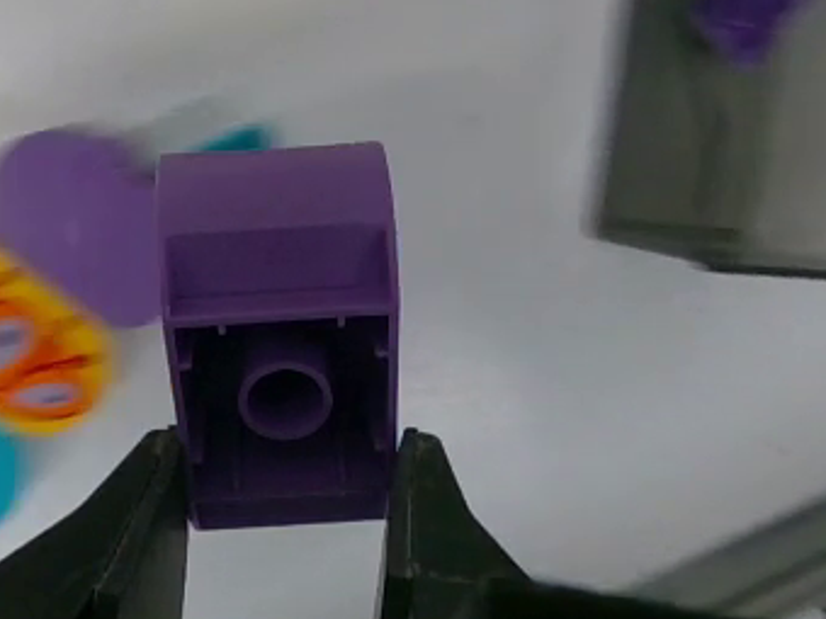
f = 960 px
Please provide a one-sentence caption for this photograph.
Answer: A robotic gripper holds a hollow purple plastic piece above a white surface with colourful items nearby.
Need the purple block at <285, 311>'s length. Report lengths in centimeters.
Answer: 5.5 cm
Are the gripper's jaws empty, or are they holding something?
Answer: Holding something
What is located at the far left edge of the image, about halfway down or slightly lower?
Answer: A yellow object with orange loops
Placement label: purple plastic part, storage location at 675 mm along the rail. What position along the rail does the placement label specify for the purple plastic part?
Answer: 675 mm
